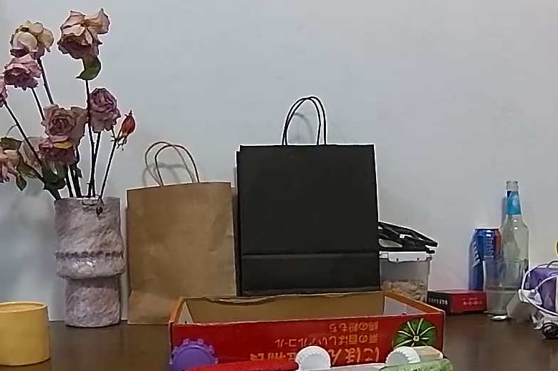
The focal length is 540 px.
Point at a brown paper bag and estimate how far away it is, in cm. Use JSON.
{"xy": [178, 226], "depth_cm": 101.1}
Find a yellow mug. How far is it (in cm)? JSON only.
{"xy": [18, 326], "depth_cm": 69.2}
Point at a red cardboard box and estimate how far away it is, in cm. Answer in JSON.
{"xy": [357, 326], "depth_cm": 59.9}
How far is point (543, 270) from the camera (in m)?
0.84
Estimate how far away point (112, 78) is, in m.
1.05
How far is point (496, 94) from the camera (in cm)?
101.8
